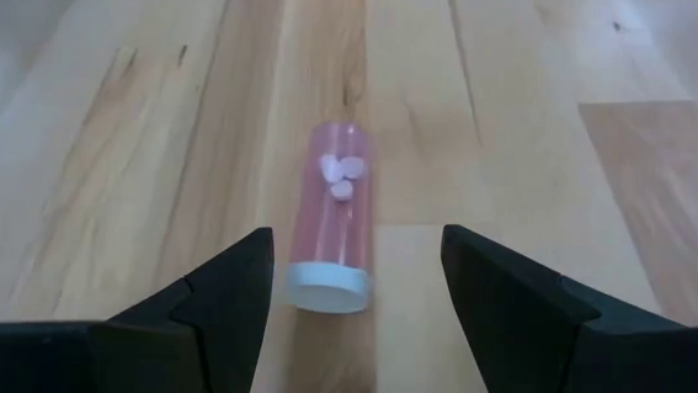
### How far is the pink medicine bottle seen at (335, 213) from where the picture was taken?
14 cm, roughly.

